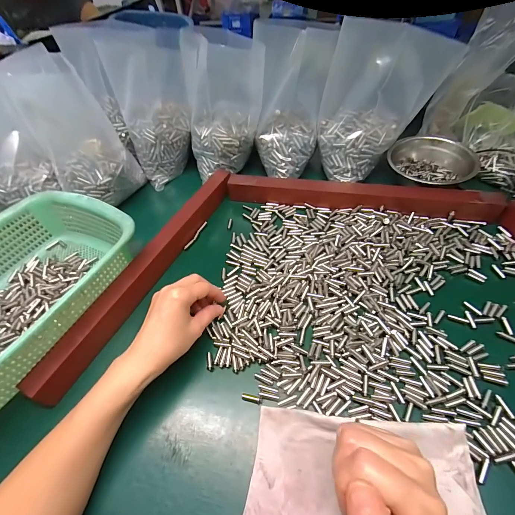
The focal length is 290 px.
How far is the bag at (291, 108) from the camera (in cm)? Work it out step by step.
Edges: (296, 20), (296, 178)
True span ≈ 25.4 cm
Span in the image = 178 − 20 = 158 px
Depth = focal length × true span / span in the image = 290 × 25.4 / 158 = 46.6 cm
